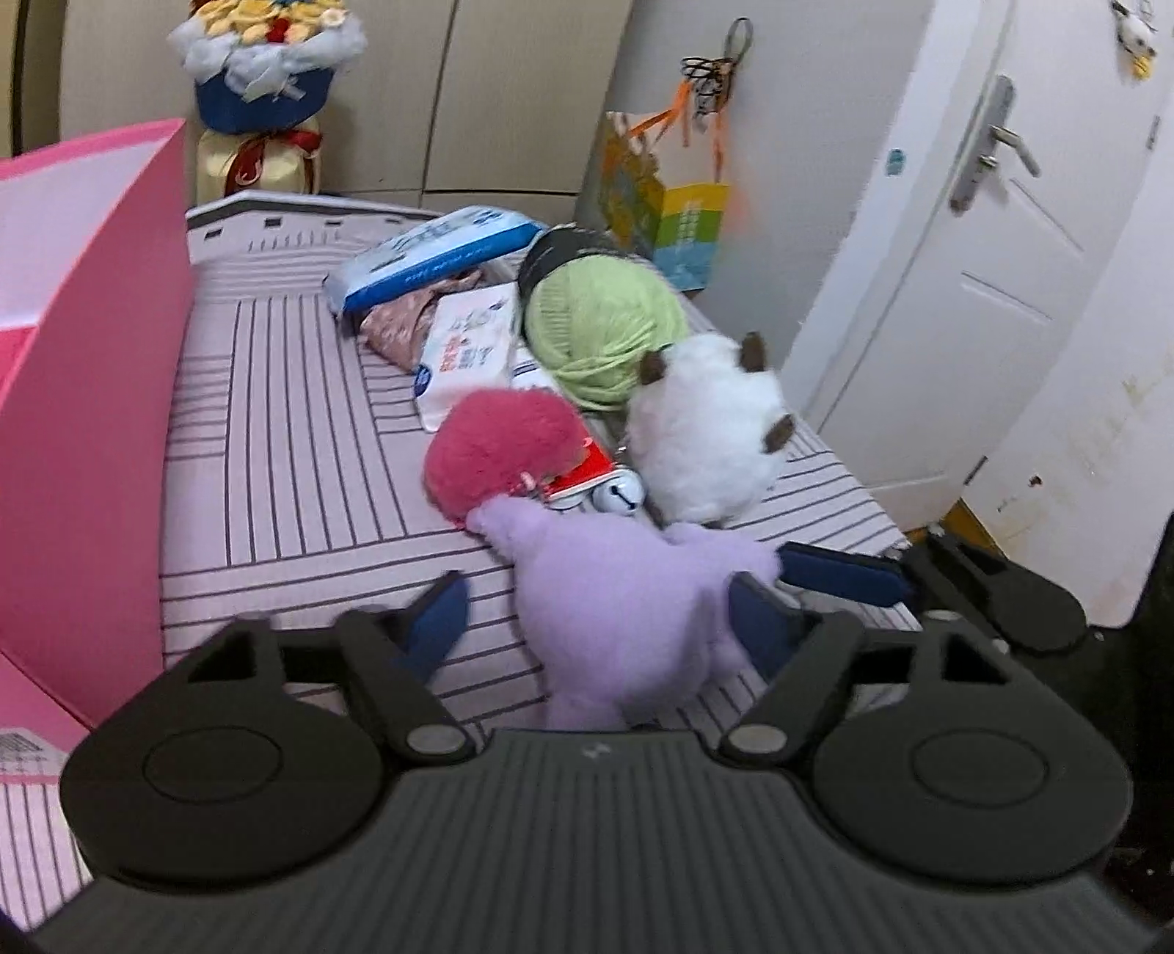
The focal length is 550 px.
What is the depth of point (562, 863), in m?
0.039
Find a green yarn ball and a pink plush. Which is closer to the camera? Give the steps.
Green yarn ball: at (602, 331), depth ≈ 25.3 cm
Pink plush: at (500, 448), depth ≈ 19.9 cm
Comparison: 19.9 < 25.3
Answer: pink plush
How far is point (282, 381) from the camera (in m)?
0.240
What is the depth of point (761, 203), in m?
0.685
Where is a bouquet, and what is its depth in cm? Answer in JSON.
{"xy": [265, 74], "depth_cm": 43.3}
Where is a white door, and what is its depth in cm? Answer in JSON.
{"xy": [991, 257], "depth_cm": 67.9}
